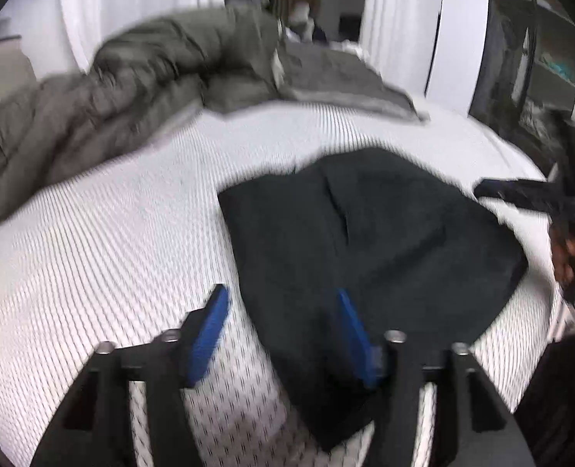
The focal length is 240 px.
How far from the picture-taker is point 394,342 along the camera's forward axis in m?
0.075

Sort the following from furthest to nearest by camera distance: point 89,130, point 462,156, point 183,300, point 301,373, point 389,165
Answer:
1. point 462,156
2. point 89,130
3. point 389,165
4. point 183,300
5. point 301,373

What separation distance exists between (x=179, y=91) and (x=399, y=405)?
0.636 meters

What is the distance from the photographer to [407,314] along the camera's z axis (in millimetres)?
162

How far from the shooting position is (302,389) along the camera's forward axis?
133 mm

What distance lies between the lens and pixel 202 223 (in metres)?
0.252

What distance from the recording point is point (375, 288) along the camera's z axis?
17.7cm

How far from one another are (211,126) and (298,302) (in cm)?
42.4

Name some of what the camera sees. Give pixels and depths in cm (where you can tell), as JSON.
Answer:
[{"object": "white mesh mattress", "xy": [108, 247]}, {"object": "dark cabinet", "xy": [529, 62]}, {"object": "black pants", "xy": [370, 251], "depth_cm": 19.2}, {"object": "rumpled grey duvet", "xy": [135, 89], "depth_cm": 37.5}]

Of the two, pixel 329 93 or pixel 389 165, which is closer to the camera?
pixel 389 165

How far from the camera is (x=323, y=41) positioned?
1902mm

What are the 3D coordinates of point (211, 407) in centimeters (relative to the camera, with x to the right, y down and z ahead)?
(-5.0, 11.8, 12.3)

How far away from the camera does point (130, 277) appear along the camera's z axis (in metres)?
0.194

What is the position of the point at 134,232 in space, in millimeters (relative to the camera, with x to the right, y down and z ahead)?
(-177, -1, 236)

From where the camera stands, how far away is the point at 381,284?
0.585 feet

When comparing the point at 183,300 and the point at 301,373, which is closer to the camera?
the point at 301,373

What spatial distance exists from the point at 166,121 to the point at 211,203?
0.294 meters

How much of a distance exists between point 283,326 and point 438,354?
0.110 m
